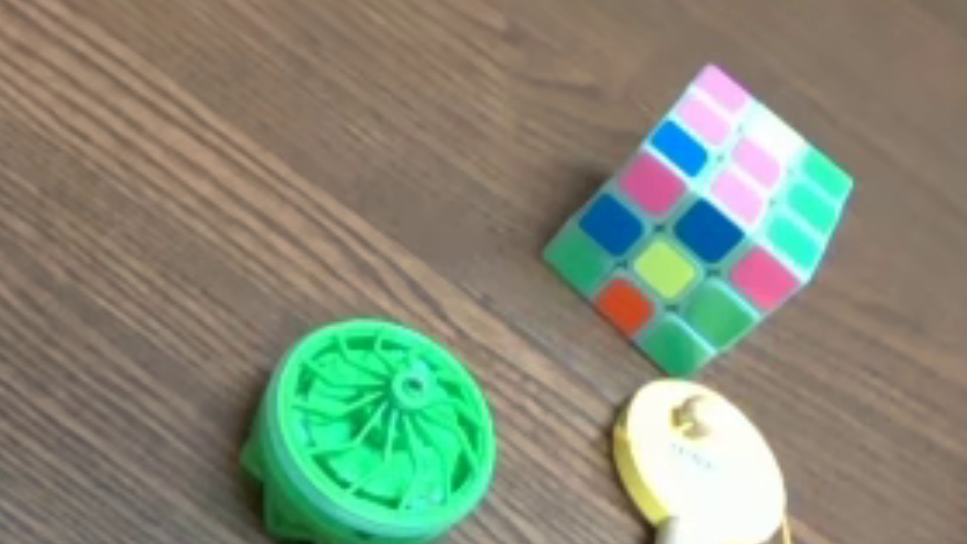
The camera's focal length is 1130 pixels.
Question: Which side is the pastel puzzle cube at <691, 247> on compared to the green ribbed toy in the image, right or left?
Answer: Right

Question: Is the pastel puzzle cube at <691, 247> narrow enough to fit in the gripper, which opens to 2 in? Yes or no?
Answer: No

Question: In the picture, does the path from the pastel puzzle cube at <691, 247> to the green ribbed toy go down or up?
Answer: Down

